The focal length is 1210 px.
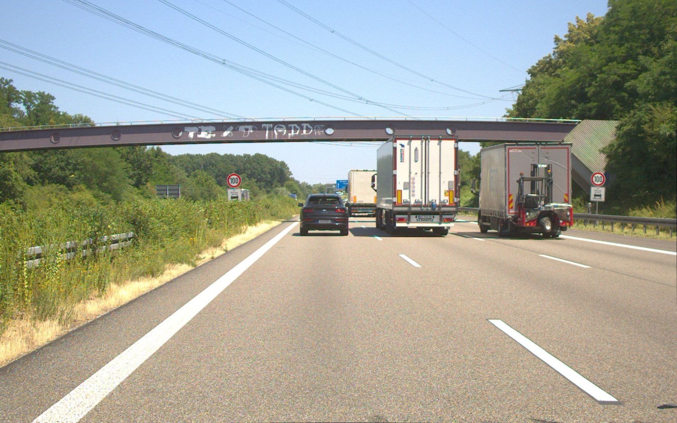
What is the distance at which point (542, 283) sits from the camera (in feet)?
70.5

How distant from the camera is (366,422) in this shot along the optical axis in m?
8.19

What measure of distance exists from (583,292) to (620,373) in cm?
903

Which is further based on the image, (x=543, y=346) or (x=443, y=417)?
(x=543, y=346)

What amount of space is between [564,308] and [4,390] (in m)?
9.07

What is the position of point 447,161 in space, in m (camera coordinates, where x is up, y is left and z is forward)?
(1.76, -4.30, 46.81)

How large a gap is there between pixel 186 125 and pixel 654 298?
208 feet

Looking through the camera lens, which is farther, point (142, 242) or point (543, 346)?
point (142, 242)

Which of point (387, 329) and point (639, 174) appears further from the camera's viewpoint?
point (639, 174)

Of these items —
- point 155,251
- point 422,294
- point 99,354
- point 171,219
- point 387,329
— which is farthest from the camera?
point 171,219

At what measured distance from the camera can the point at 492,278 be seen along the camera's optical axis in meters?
22.8

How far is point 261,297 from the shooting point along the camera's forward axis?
18.3m

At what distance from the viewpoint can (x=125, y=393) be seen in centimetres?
927

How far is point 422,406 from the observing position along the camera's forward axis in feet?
28.8

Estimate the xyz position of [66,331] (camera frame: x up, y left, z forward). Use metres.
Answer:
(-1.37, 3.01, 13.45)

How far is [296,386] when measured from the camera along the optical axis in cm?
962

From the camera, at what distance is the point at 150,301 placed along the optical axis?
1739 centimetres

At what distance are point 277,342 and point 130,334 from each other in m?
1.77

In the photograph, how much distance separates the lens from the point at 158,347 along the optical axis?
1211 cm

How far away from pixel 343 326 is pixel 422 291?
554 cm

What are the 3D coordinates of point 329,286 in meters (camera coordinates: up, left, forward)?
(-1.32, 0.11, 20.32)

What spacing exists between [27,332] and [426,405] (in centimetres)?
575

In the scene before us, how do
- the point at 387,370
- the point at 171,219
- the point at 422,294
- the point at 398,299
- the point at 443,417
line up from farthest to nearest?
the point at 171,219
the point at 422,294
the point at 398,299
the point at 387,370
the point at 443,417
